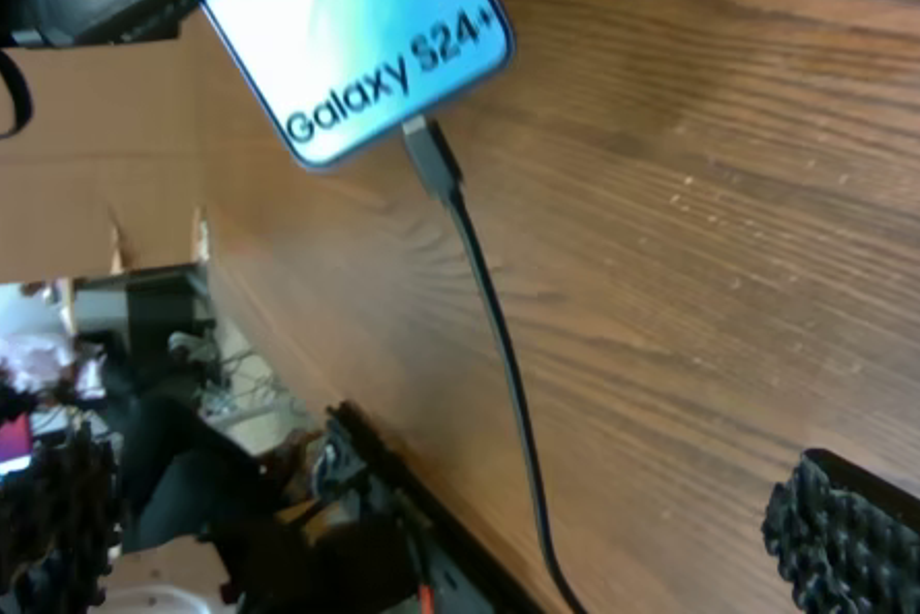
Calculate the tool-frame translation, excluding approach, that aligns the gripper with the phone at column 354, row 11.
0.031 m to the left; 0.052 m up
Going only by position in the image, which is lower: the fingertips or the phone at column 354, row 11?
the fingertips
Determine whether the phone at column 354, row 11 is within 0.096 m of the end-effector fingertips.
no
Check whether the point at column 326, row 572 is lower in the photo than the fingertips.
yes
